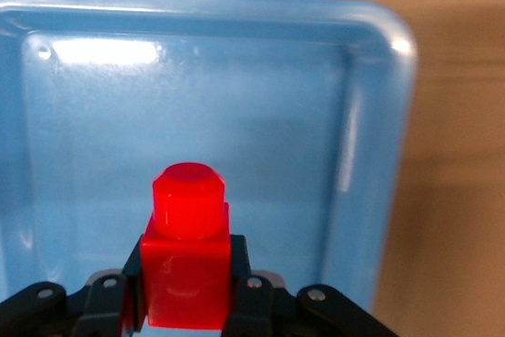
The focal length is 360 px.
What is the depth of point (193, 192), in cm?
12.3
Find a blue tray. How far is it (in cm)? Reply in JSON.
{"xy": [93, 88], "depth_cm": 23.5}
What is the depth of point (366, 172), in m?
0.232
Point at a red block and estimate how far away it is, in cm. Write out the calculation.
Location: (185, 240)
Edges: (185, 163), (185, 328)
Size in the image = 328 - 163 = 165 px
True size: about 6.0 cm
Depth = focal length * true size / size in the image = 360 * 6.0 / 165 = 13.1 cm
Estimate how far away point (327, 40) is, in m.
0.225
